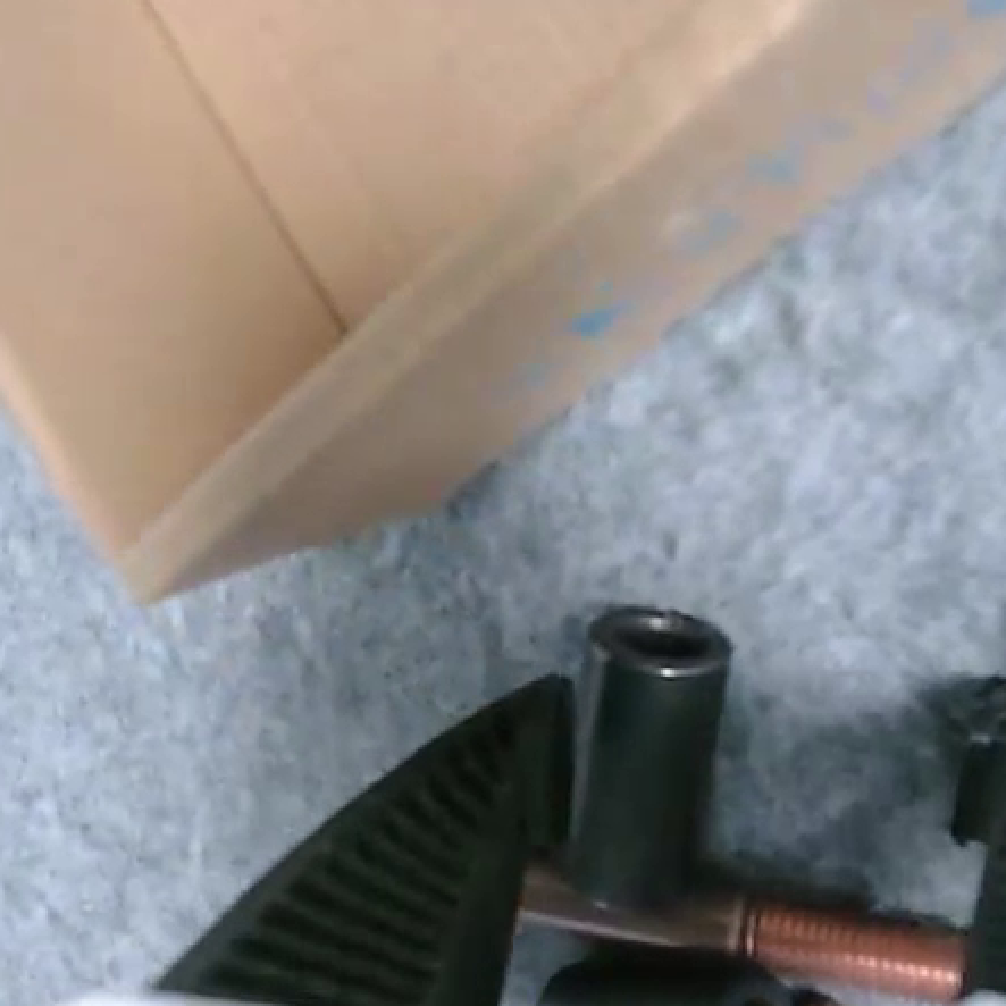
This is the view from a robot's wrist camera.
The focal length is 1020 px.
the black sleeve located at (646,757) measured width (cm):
1.6
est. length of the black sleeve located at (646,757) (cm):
3.6
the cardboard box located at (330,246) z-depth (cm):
13.4
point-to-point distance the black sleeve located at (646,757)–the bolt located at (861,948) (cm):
3.5
